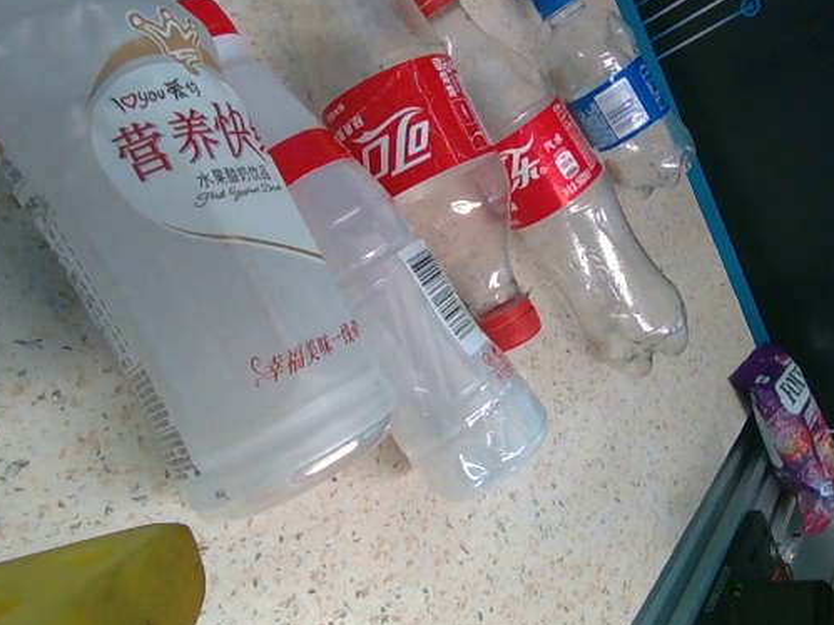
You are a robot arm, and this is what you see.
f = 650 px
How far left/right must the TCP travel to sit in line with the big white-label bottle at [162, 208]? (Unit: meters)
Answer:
0.092 m to the left, approximately.
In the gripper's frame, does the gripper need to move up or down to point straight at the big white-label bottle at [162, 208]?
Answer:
It's up.
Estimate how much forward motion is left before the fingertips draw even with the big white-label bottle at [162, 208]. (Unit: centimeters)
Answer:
Approximately 9.1 cm.
